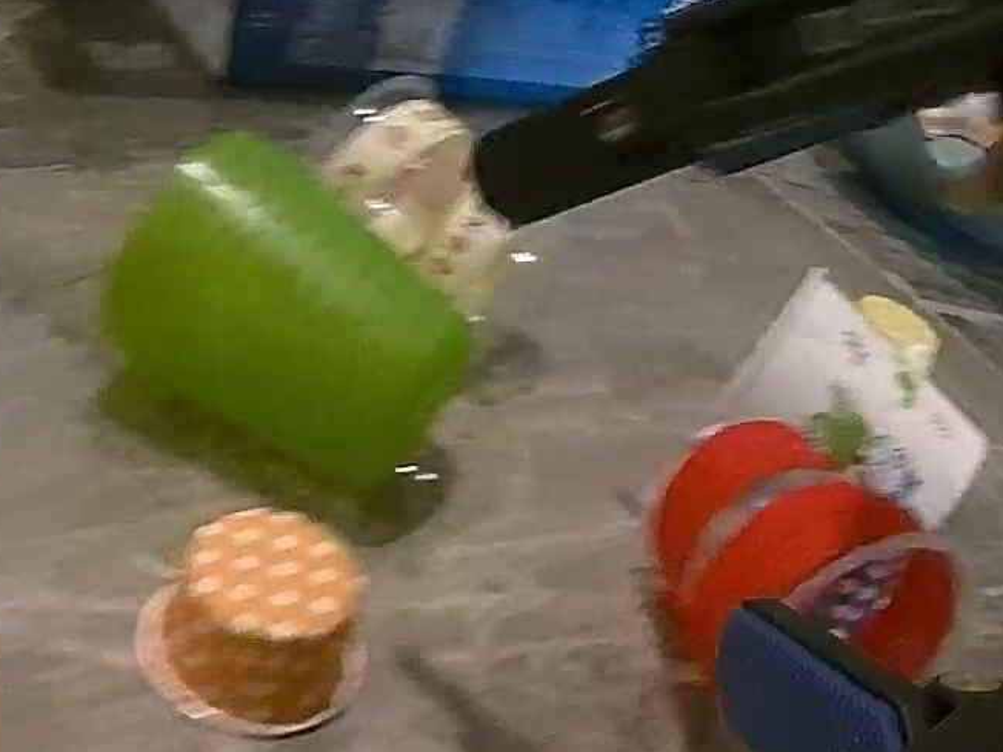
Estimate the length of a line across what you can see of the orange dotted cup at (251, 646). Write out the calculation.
True size ≈ 5.1 cm
Edge pixels: (203, 720), (328, 529)
Size in pixels = √((328 − 203)² + (720 − 529)²) = 228 px
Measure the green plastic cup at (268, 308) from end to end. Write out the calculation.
True size ≈ 9.1 cm
Edge pixels: (140, 215), (429, 424)
Size in pixels = √((429 − 140)² + (424 − 215)²) = 357 px
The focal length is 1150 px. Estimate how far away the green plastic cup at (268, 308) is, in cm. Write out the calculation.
Depth = focal length × true size ÷ size in pixels = 1150 × 9.1 ÷ 357 = 29.3 cm
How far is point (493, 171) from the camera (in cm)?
20.6
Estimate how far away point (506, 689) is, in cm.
27.0
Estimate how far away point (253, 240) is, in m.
0.286
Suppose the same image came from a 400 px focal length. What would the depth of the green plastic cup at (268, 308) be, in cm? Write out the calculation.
Depth = focal length × true size ÷ size in pixels = 400 × 9.1 ÷ 357 = 10.2 cm
